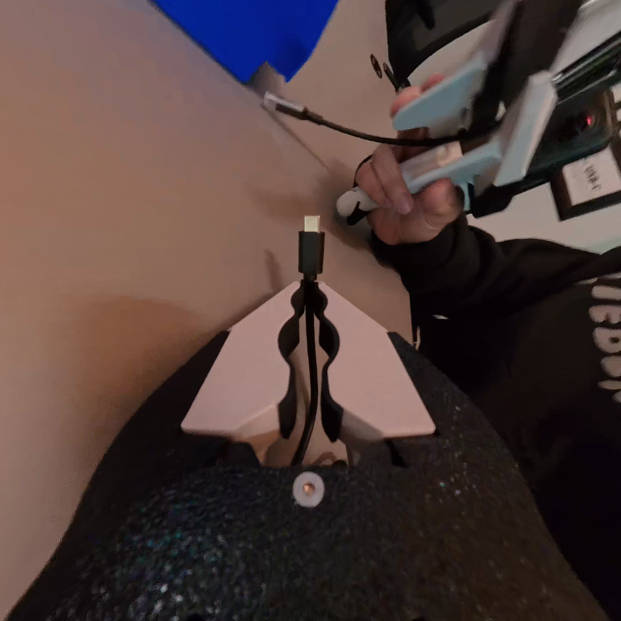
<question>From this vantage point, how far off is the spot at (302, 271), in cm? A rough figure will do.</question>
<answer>13cm</answer>
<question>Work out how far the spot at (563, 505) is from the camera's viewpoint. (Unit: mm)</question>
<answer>273mm</answer>
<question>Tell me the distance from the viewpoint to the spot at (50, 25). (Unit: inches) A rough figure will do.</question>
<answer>4in</answer>
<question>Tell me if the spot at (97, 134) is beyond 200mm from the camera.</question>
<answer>nope</answer>
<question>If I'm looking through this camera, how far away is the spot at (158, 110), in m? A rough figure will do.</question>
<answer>0.14m</answer>
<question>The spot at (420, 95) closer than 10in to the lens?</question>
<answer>yep</answer>
